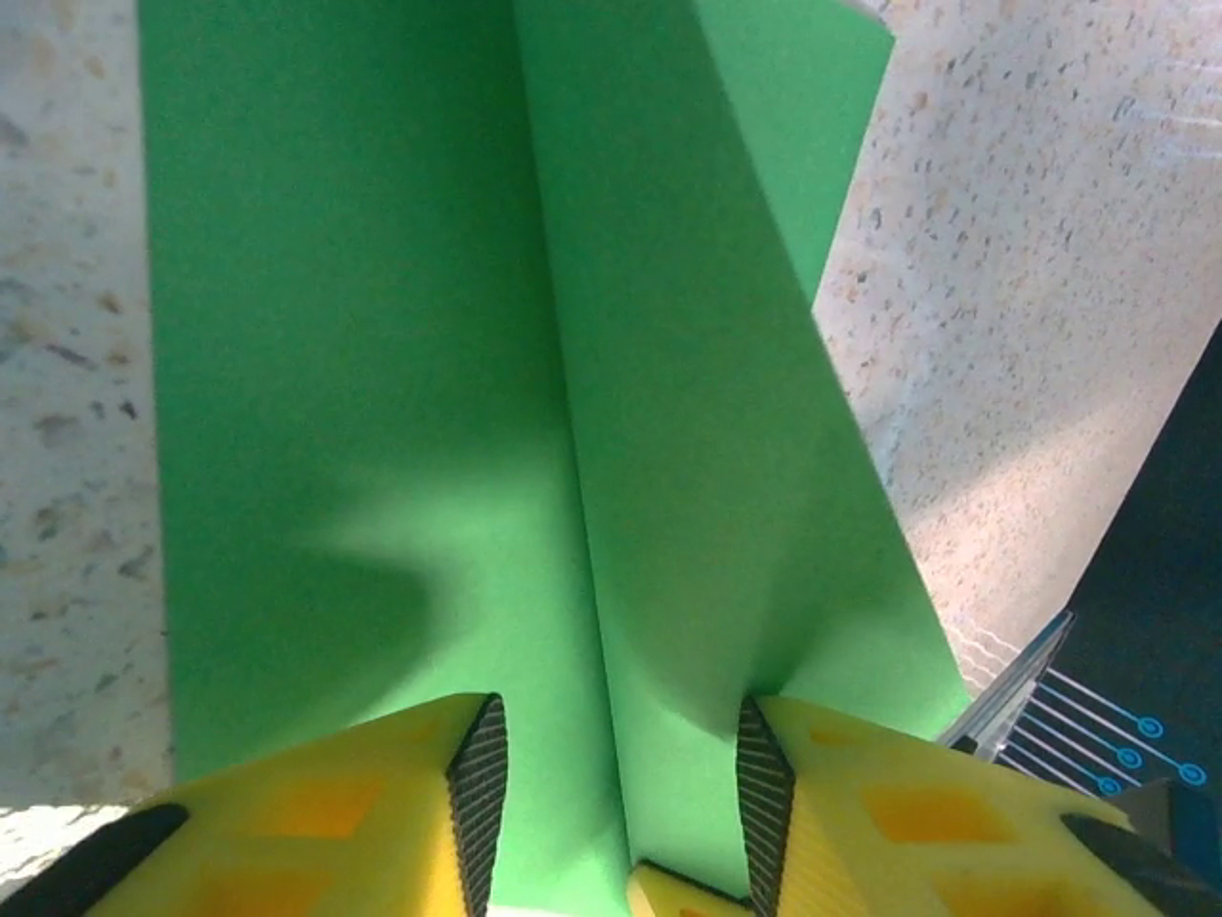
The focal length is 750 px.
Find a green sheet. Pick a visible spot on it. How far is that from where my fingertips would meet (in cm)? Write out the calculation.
Where the fingertips would meet: at (620, 730), depth: about 9.3 cm
Green sheet: at (396, 335), depth: about 7.5 cm
Ahead = object depth - fingertip depth = 7.5 - 9.3 = -1.8 cm
Right of the fingertips: about -2.3 cm
Down from the fingertips: about -4.7 cm
Straight-line distance = sqrt(ahead^2 + right^2 + down^2) = sqrt((-1.8)^2 + (-2.3)^2 + (-4.7)^2) = 5.5 cm
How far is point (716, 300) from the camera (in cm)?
7.6
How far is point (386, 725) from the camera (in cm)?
7.9
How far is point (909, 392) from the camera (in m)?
0.174
